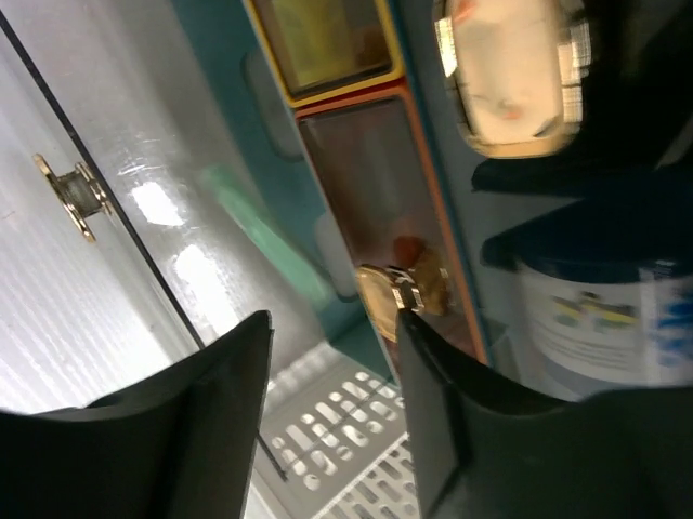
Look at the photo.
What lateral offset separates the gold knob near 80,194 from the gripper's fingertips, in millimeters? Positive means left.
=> 111
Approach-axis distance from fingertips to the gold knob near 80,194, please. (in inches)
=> 2.4
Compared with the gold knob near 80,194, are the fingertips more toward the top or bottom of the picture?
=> bottom
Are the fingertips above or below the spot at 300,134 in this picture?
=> below
